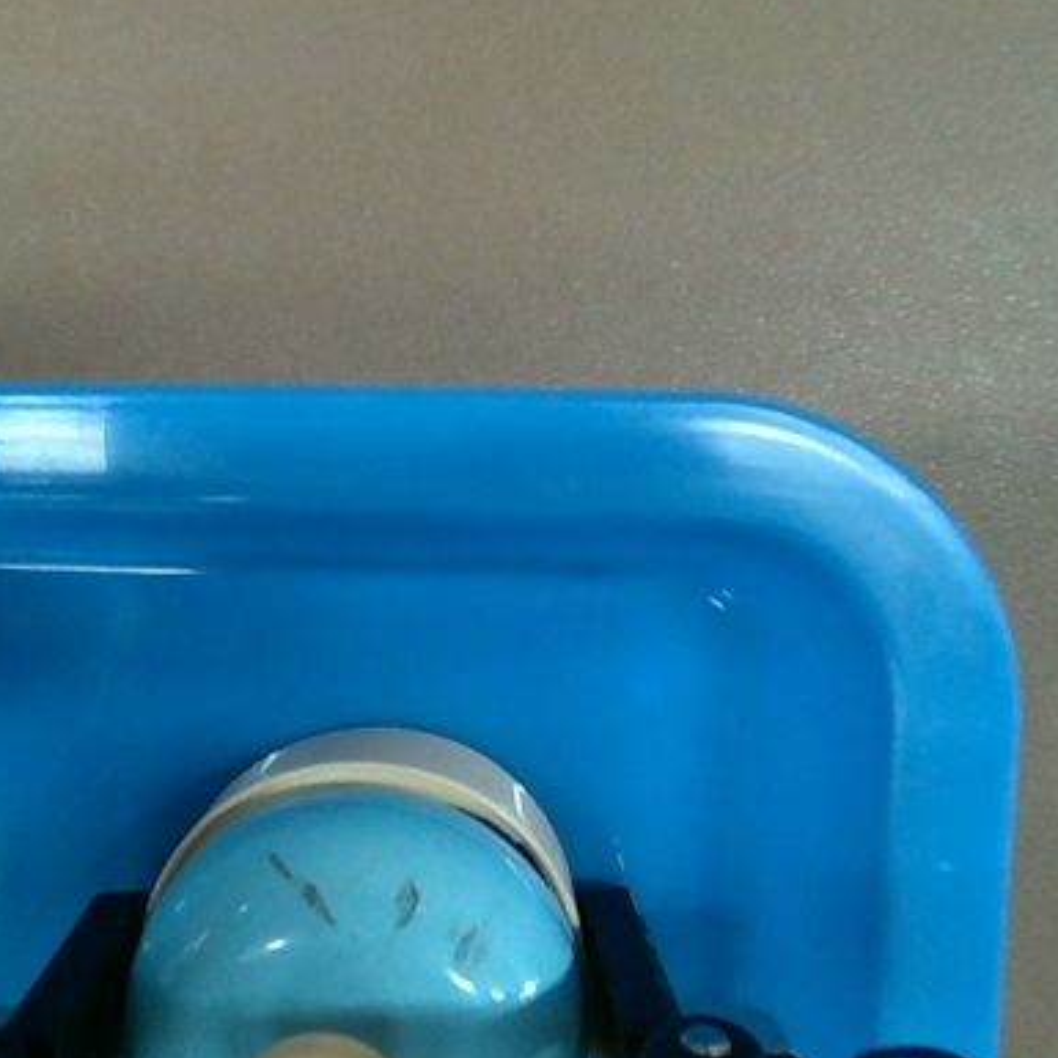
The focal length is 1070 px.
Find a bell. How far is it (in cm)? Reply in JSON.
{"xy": [366, 968], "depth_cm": 12.0}
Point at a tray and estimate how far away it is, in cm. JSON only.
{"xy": [921, 704], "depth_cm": 11.6}
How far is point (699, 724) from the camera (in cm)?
14.7
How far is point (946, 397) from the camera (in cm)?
14.4
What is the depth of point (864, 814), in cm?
12.4
